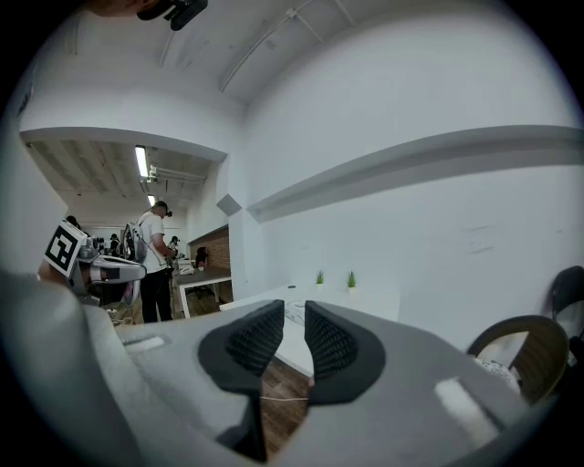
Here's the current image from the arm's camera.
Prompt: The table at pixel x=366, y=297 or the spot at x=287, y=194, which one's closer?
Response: table at pixel x=366, y=297

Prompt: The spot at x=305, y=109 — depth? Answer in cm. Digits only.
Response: 85.6

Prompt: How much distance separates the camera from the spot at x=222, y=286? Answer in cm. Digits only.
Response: 239.1

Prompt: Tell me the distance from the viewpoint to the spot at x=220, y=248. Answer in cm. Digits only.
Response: 240.0

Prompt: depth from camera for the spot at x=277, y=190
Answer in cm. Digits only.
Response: 103.4

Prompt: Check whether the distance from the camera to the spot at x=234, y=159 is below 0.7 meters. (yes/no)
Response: No.

